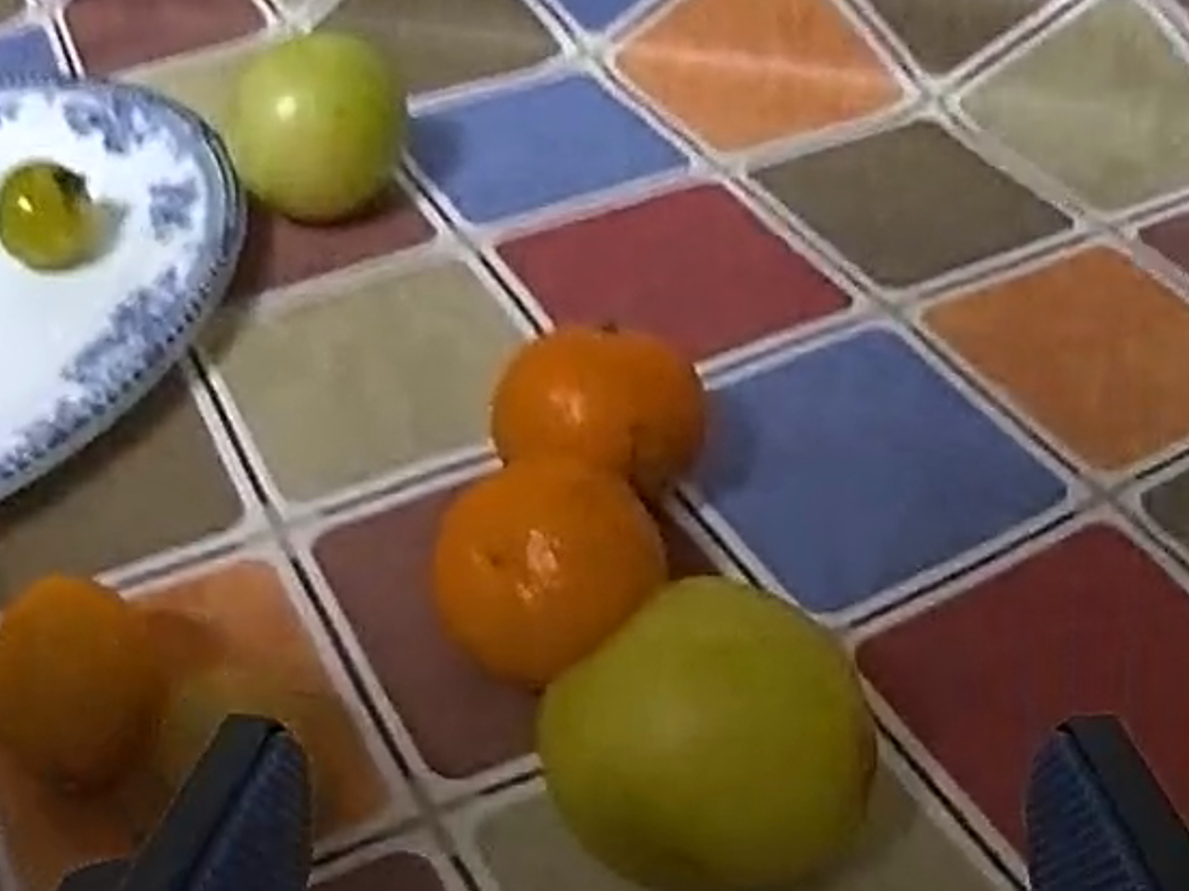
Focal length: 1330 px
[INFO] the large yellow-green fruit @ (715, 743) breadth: 1.9 inches
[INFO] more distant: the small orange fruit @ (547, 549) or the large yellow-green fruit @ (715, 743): the small orange fruit
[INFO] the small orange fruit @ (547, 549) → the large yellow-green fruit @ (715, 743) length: 2.0 inches
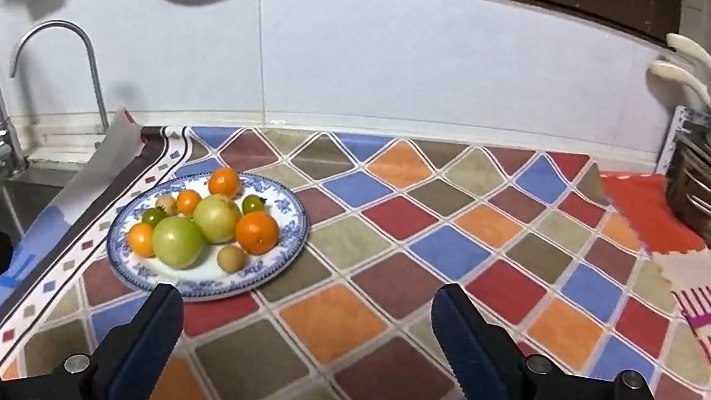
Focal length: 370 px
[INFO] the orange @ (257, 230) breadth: 1.6 inches
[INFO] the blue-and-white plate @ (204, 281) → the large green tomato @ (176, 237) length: 1.8 inches
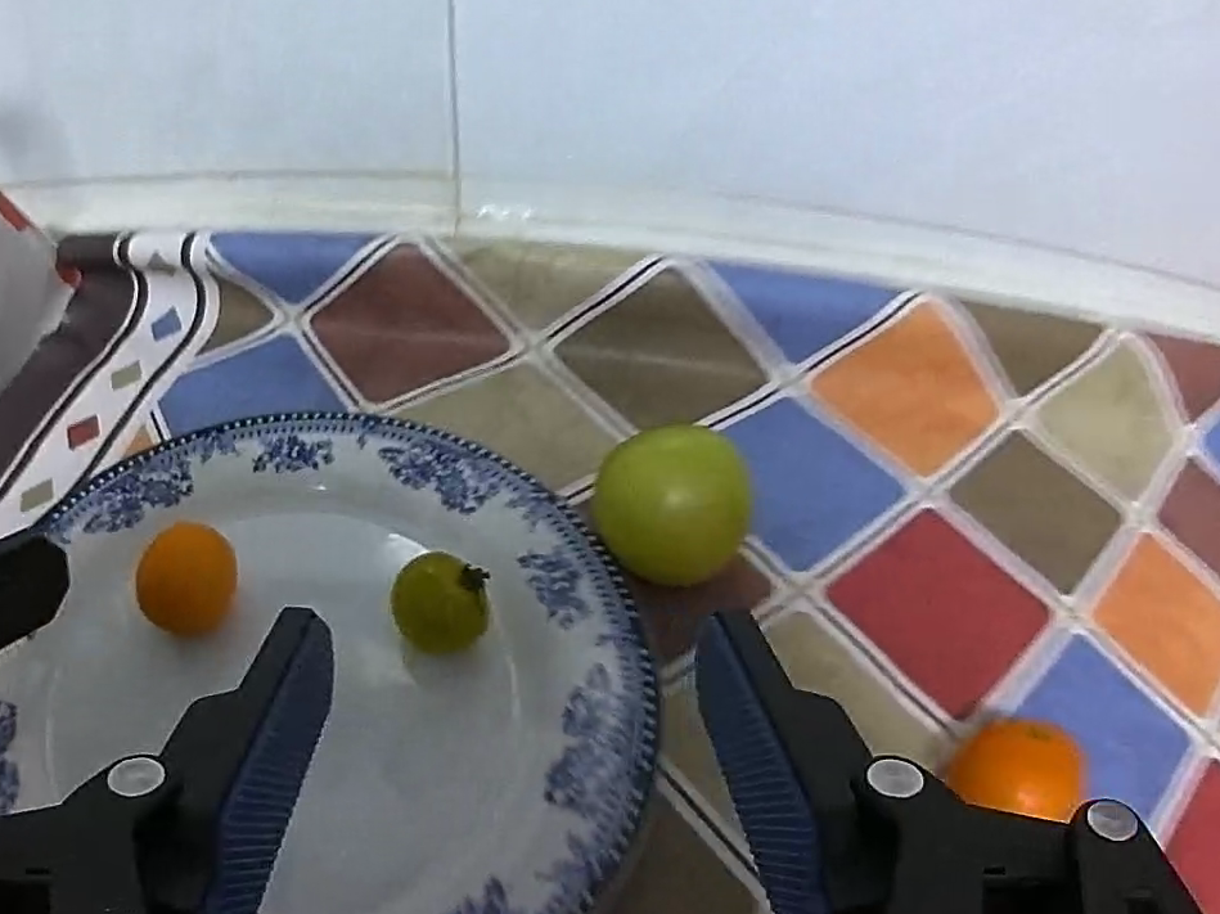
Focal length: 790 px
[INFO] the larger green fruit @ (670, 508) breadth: 1.9 inches
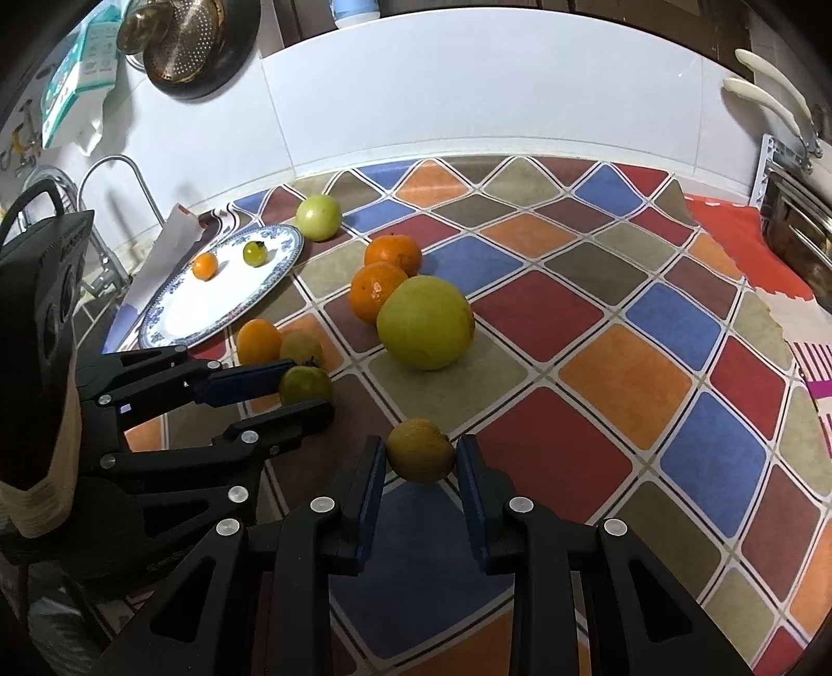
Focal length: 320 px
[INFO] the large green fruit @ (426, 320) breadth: 1.8 inches
